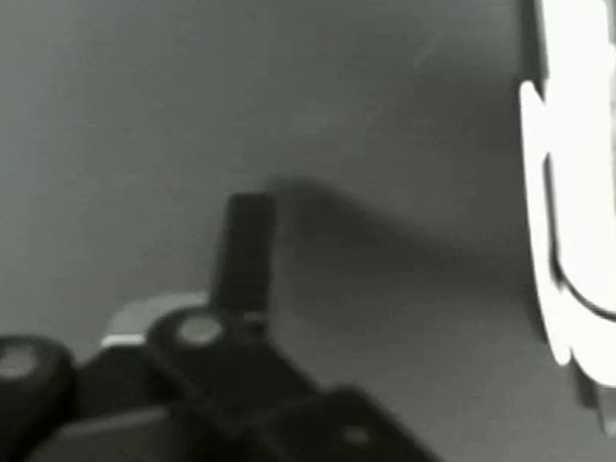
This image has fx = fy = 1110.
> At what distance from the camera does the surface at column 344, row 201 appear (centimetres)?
Approximately 17.8 cm.
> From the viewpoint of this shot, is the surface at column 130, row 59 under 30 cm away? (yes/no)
yes
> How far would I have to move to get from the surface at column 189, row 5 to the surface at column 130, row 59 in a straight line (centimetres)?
About 1.3 cm, straight-line.
